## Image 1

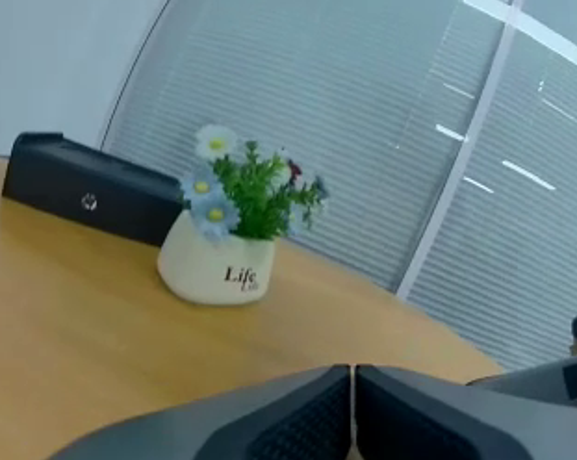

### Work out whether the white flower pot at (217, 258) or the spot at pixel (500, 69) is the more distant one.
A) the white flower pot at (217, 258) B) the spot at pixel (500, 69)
B) the spot at pixel (500, 69)

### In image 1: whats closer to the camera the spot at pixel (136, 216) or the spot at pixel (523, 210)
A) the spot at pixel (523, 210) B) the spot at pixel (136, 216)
B) the spot at pixel (136, 216)

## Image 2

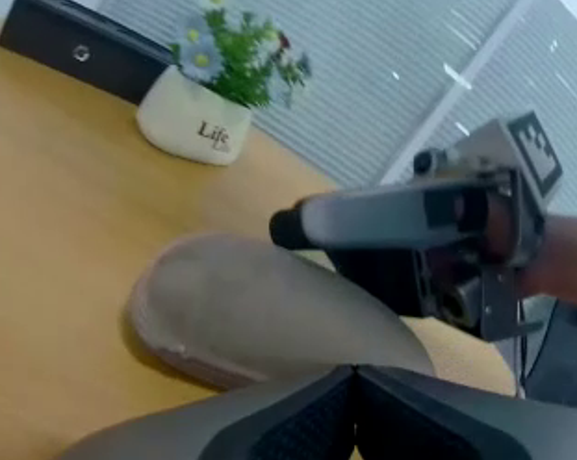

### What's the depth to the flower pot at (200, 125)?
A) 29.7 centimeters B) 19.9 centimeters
A) 29.7 centimeters

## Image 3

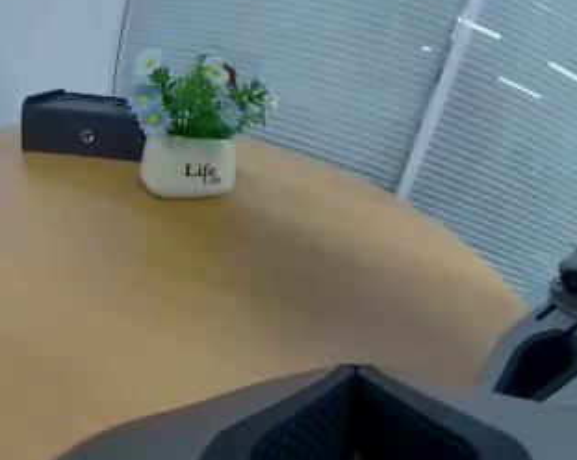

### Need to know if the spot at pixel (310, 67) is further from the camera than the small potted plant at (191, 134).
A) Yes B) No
A) Yes

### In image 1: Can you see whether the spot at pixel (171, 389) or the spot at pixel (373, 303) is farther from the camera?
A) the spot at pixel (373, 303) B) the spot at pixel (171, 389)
A) the spot at pixel (373, 303)

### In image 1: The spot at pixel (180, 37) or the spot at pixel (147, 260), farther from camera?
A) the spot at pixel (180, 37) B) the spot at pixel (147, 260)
A) the spot at pixel (180, 37)

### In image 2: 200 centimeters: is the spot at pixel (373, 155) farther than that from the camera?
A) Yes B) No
B) No

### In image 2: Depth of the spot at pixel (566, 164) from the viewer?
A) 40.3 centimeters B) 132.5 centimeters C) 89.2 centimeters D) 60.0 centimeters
D) 60.0 centimeters

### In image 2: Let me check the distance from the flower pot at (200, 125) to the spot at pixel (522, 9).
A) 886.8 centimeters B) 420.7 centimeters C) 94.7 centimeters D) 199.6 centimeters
C) 94.7 centimeters

